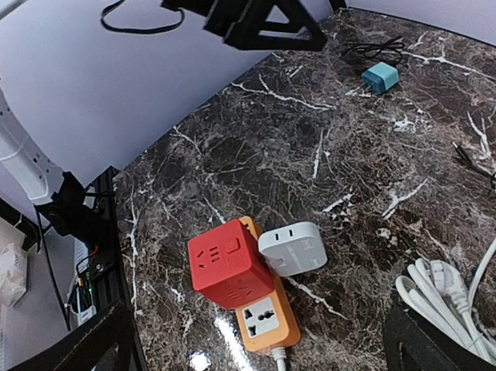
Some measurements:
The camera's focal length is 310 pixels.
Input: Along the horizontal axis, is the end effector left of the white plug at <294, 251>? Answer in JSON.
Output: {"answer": true}
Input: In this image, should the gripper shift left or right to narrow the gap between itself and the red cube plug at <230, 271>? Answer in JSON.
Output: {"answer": "left"}
